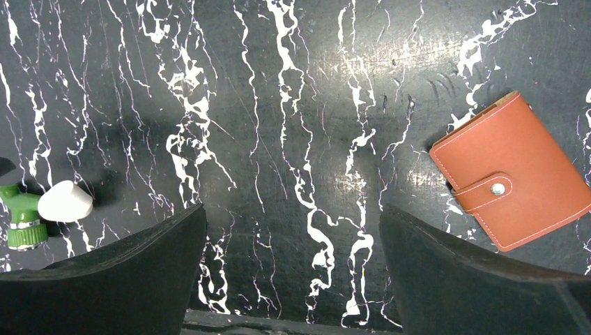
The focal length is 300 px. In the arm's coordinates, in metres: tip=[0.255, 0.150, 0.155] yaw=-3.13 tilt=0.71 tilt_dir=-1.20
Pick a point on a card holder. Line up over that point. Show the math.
Card holder: pixel (520, 186)
Spot straight below the gripper: (335, 160)
Gap right in the picture ≈ 0.146 m
Gap up in the picture ≈ -0.010 m
Picture right, in the arm's axes = (cos(yaw), sin(yaw)) = (cos(-3.13), sin(-3.13)) = (-1.000, -0.012)
Picture up, in the arm's axes = (-sin(yaw), cos(yaw)) = (0.012, -1.000)
Move = gap right * picture right + gap up * picture up = 0.146 * (-1.000, -0.012) + (-0.010) * (0.012, -1.000) = (-0.146, 0.008) m
New position = tip + move = (0.255, 0.150) + (-0.146, 0.008) = (0.109, 0.158) m
Length of the move = sqrt((-0.146)^2 + 0.008^2) = 0.146 m
Lined up to begin with (within 0.02 m)? 0.146 >= 0.02, so no
